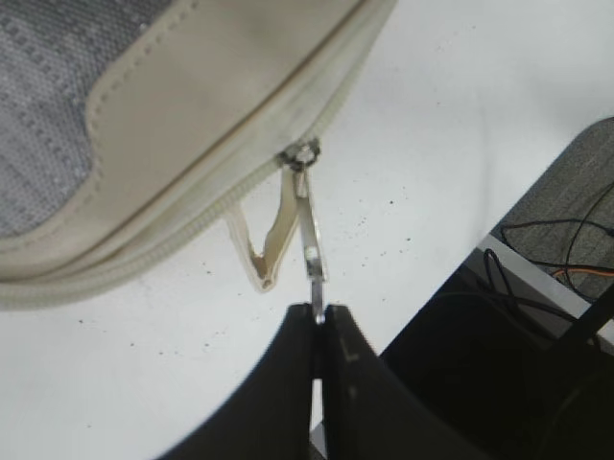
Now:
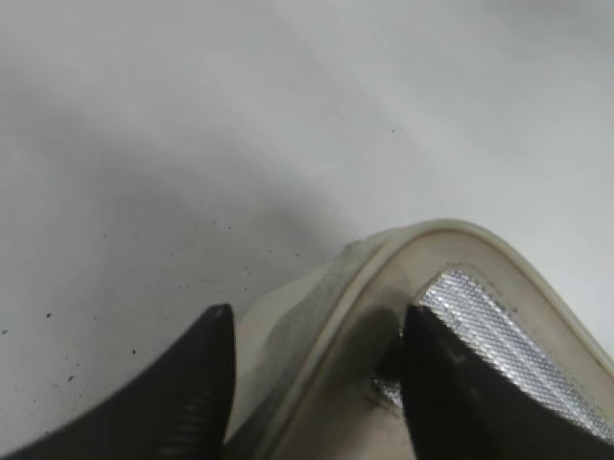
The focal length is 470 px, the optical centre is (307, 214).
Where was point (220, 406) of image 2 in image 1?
on the gripper
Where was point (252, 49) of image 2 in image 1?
out of view
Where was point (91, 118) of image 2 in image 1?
out of view
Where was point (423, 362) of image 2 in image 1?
on the gripper
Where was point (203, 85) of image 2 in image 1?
out of view
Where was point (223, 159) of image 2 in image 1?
out of view
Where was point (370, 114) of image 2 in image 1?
out of view
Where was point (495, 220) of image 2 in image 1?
out of view
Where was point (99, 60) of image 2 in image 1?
out of view
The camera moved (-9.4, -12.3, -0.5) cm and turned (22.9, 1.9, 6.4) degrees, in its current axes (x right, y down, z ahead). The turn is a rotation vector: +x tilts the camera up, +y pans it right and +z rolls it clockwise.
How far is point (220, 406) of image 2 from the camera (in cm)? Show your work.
Match in image 1: it moves with the camera, so can't triangulate
Estimated depth ≈ 10.4 cm
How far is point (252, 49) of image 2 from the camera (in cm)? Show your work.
Match in image 1: out of view, so can't triangulate
Estimated depth ≈ 32.1 cm
